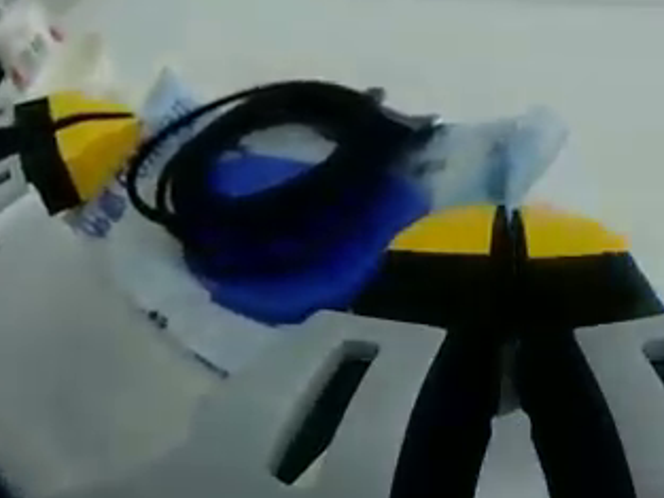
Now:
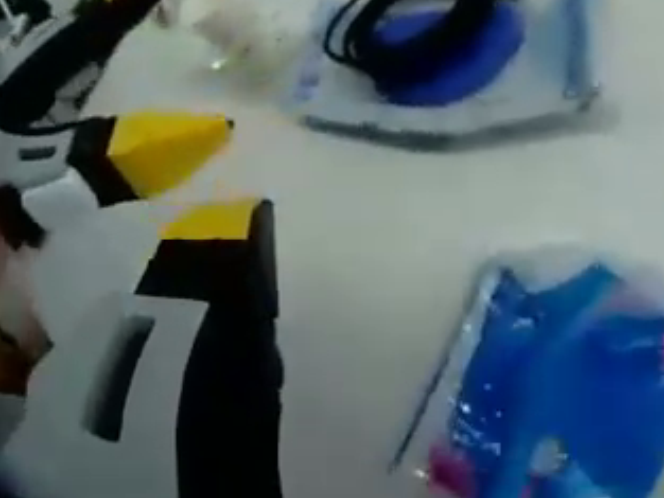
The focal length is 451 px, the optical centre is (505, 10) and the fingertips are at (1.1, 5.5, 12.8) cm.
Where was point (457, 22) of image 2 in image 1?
[325, 185]
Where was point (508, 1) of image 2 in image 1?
[414, 169]
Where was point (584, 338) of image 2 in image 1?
out of view
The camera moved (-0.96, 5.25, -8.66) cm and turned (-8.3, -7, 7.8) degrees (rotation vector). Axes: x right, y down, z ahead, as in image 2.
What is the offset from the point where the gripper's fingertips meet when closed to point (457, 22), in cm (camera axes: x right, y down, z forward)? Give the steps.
Same point in image 1: (325, 185)
Lens distortion: too large to triangulate
Depth ≈ 26.4 cm
Right of the camera = (x - centre x) * depth / focal length = (457 - 505) * 26.4 / 451 = -2.8 cm
Down from the camera = (y - centre y) * depth / focal length = (22 - 10) * 26.4 / 451 = 0.7 cm
Offset = (right, down, depth) - fingertips = (-2.8, 0.7, 26.4) - (1.1, 5.5, 12.8) = (-3.9, -4.8, 13.6) cm
Between the fingers? no
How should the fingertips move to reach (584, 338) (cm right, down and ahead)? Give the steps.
Same point in image 1: out of view, so can't triangulate
Depth ≈ 13.4 cm
Right of the camera ≈ 2.9 cm
Down from the camera ≈ 12.3 cm
Offset = (right, down, depth) - fingertips = (2.9, 12.3, 13.4) - (1.1, 5.5, 12.8) = (1.8, 6.8, 0.6) cm
Between the fingers? no
